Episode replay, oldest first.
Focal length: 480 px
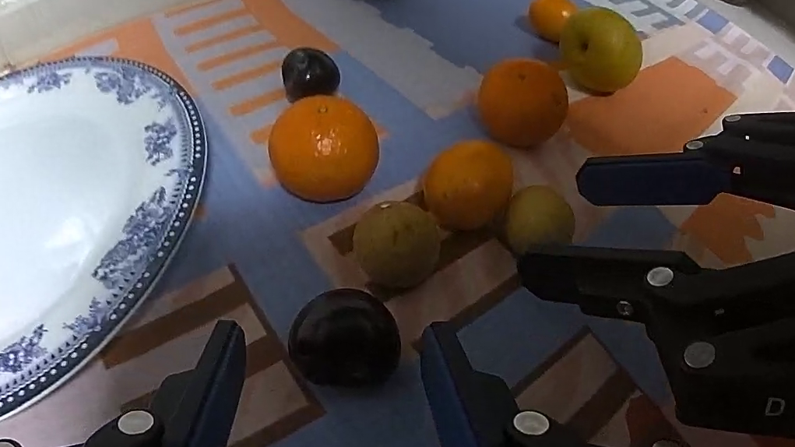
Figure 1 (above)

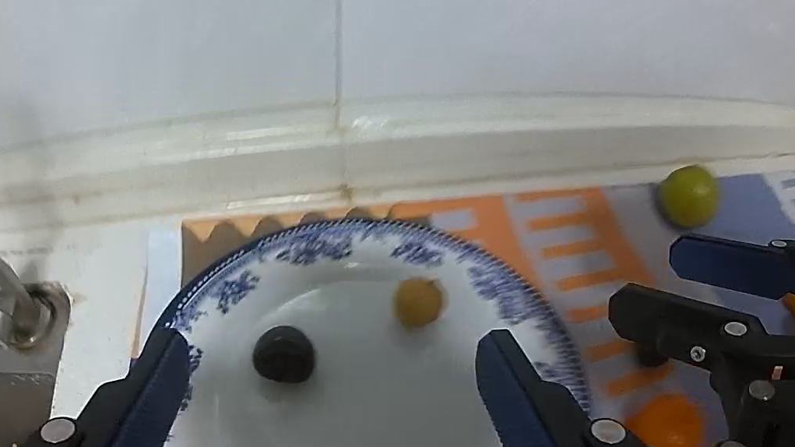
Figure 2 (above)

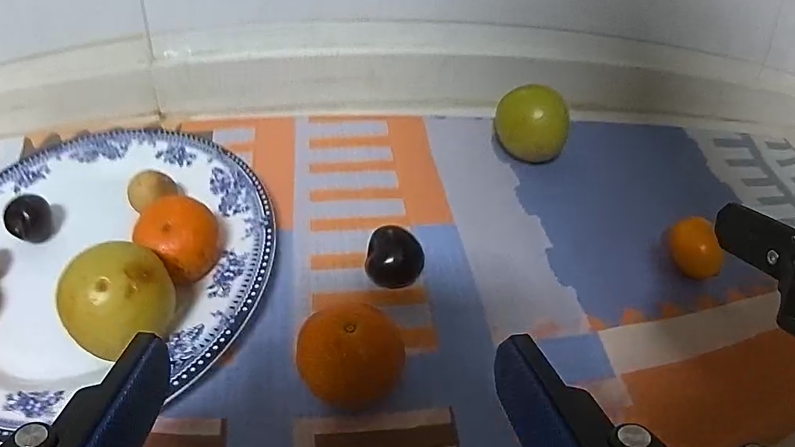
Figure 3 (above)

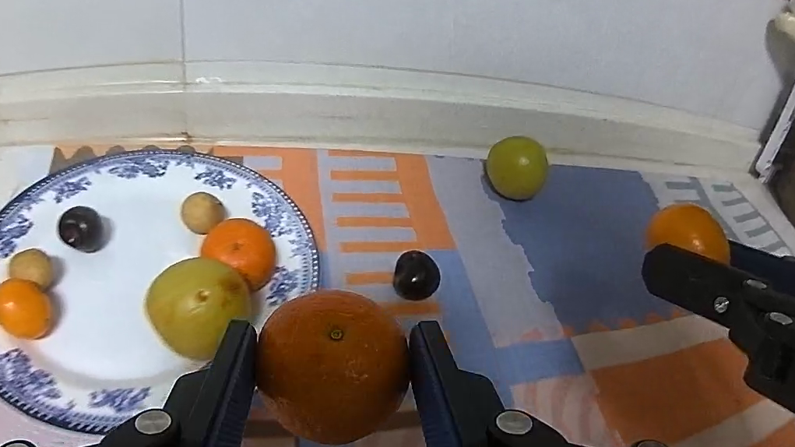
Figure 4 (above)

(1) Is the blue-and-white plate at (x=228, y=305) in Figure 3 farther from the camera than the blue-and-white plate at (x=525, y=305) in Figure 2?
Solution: No
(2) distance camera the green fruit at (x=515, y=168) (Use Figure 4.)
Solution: About 33.5 cm
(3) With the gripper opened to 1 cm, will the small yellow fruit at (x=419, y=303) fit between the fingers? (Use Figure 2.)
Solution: No
